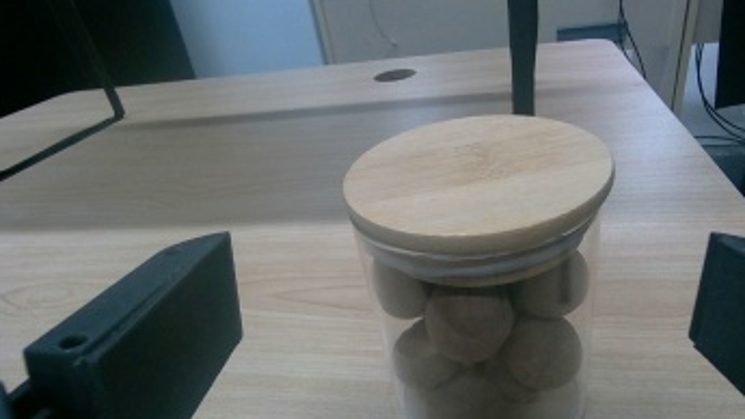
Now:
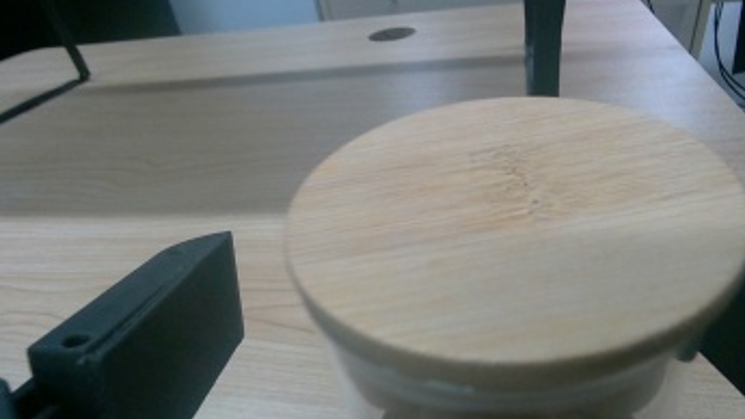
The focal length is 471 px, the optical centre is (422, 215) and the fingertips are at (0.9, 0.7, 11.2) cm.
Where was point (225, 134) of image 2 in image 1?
[252, 160]
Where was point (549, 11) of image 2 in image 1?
[523, 43]
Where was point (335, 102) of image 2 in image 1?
[347, 131]
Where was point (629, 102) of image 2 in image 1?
[599, 124]
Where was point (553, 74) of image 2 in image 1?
[529, 103]
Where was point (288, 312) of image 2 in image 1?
[318, 292]
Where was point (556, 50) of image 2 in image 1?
[530, 83]
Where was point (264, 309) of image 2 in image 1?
[299, 292]
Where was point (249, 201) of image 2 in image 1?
[279, 214]
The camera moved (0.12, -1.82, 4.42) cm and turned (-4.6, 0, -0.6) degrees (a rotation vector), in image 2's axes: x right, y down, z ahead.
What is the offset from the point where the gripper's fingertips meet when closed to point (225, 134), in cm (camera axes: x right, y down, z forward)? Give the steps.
In image 1: (252, 160)
Lens distortion: small
With the camera's turn undone = (252, 160) rotated by (4.6, 0, 0.6) degrees = (251, 119)
Shift in x = 251 - 225 = 26 px
Pixels from centre = 251 - 422 = -171 px
Depth = (focal length * move right - pixels from centre * move ahead) / shift = (471 * 0.12 - (-171) * 4.42) / 26 = (56.52 - (-755.82)) / 26 = 812.34 / 26 = 31.2 cm
Right of the camera = (x - centre x) * depth / focal length = (225 - 422) * 31.2 / 471 = -13.0 cm
Down from the camera = (y - centre y) * depth / focal length = (134 - 215) * 31.2 / 471 = -5.4 cm
From the fingertips = (right, down, depth) - fingertips = (-13.0, -5.4, 31.2) - (0.9, 0.7, 11.2) = (-13.9, -6.1, 20.0) cm
Would the fingertips close on that exact spot? no
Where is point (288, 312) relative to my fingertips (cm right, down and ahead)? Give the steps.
In image 1: (318, 292)
Lens distortion: small
With the camera's turn undone = (318, 292) rotated by (4.6, 0, 0.6) degrees = (318, 253)
Shift in y = 253 - 312 = -59 px
Pixels from centre = 253 - 215 = 38 px
Depth = (focal length * move down - pixels from centre * move ahead) / shift = (471 * (-1.82) - 38 * 4.42) / (-59) = (-857.22 - 167.96) / (-59) = -1025.18 / (-59) = 17.4 cm
Right of the camera = (x - centre x) * depth / focal length = (288 - 422) * 17.4 / 471 = -5.0 cm
Down from the camera = (y - centre y) * depth / focal length = (312 - 215) * 17.4 / 471 = 3.6 cm
From the fingertips = (right, down, depth) - fingertips = (-5.0, 3.6, 17.4) - (0.9, 0.7, 11.2) = (-5.9, 2.9, 6.2) cm
Would the fingertips close on that exact spot? no
